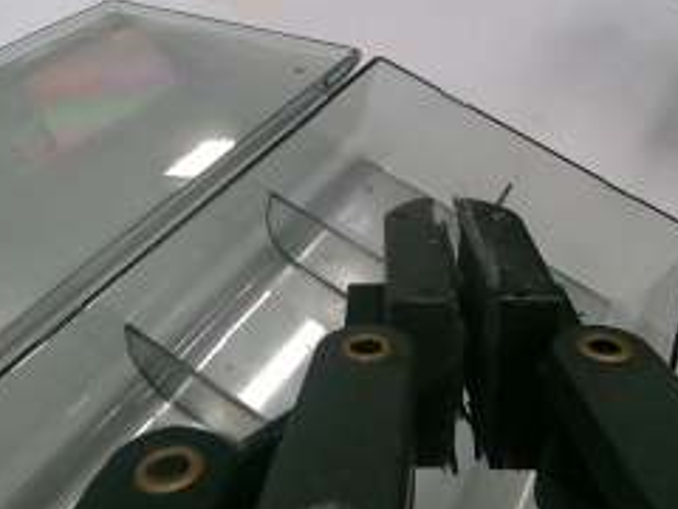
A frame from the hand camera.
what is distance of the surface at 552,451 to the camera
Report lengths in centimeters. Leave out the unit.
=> 7.5
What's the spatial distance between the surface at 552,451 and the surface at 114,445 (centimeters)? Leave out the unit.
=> 12.1
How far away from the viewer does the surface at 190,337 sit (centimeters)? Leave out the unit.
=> 18.1
